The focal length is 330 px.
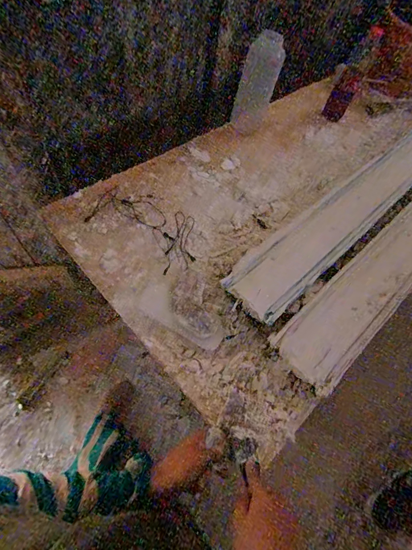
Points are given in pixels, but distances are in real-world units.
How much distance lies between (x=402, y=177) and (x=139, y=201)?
59.1cm

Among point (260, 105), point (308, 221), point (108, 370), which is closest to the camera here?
point (108, 370)

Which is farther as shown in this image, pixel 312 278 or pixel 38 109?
pixel 38 109

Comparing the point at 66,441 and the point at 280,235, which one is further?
the point at 66,441

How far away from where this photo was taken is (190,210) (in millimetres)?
682

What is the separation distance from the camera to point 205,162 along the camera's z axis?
0.76 m

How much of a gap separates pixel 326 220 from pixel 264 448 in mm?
427

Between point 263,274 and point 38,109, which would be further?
point 38,109

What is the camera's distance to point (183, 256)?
0.62 metres

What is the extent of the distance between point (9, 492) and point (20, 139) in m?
0.64

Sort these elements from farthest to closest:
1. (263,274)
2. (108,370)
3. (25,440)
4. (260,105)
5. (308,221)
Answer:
(25,440)
(260,105)
(308,221)
(263,274)
(108,370)

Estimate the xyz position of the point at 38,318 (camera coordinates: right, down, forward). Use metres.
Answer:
(-0.609, 0.159, 1.209)

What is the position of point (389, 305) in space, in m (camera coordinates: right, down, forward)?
(0.325, 0.054, 0.587)

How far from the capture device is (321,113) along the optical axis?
3.061 feet

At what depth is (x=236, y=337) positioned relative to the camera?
1.767 feet

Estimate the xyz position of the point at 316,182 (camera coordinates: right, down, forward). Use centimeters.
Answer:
(25.7, -21.5, 77.3)

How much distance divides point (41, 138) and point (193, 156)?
328 mm

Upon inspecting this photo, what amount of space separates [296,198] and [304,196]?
0.074 feet

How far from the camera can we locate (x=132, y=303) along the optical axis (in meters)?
0.56

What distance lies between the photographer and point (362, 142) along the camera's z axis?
85.9 centimetres

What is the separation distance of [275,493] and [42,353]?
1045mm

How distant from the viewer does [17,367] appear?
1171mm

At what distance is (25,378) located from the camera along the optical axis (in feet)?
3.82
